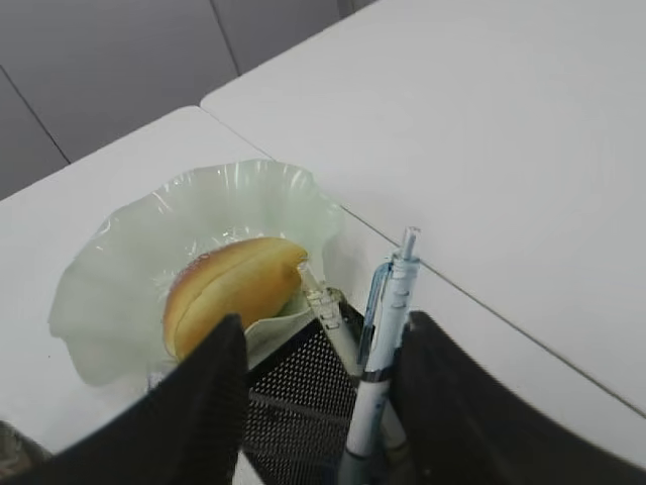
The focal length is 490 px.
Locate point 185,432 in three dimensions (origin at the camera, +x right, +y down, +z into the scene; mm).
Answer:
(-20, 30, 72)

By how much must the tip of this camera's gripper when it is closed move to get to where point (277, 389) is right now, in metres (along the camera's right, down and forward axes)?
(-0.020, 0.047, 0.097)

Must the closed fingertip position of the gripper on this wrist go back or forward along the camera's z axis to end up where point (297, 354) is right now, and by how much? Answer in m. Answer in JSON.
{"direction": "forward", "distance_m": 0.097}

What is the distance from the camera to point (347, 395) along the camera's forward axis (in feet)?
0.82

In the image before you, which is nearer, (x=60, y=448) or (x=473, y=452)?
(x=473, y=452)

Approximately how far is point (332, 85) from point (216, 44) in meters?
0.56

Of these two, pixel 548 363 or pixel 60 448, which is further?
pixel 60 448

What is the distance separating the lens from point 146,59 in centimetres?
103.2

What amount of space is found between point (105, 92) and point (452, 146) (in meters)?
0.82

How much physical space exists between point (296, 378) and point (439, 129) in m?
0.34

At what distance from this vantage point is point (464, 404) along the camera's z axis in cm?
7.9

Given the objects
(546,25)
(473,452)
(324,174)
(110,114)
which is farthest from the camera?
(110,114)

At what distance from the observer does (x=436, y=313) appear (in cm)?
33.5

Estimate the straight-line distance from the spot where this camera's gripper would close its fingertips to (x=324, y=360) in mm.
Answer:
114

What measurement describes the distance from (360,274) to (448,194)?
0.349 ft

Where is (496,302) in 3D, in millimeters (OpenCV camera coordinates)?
(113, 52, 328)

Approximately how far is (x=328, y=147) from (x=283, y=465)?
0.37 metres

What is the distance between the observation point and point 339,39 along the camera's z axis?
73.6 centimetres

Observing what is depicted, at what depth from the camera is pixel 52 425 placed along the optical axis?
0.35 m

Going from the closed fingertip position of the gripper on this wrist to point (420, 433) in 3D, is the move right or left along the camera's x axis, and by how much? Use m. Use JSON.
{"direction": "right", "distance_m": 0.020}

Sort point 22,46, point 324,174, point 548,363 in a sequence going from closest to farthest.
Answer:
point 548,363
point 324,174
point 22,46

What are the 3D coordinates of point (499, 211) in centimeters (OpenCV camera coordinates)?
(13.6, -1.0, 38.7)

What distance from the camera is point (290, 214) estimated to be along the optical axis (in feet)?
1.36

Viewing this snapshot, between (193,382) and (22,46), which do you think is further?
(22,46)

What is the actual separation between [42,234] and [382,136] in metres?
0.38

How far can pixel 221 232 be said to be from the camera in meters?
0.45

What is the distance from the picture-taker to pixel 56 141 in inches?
40.42
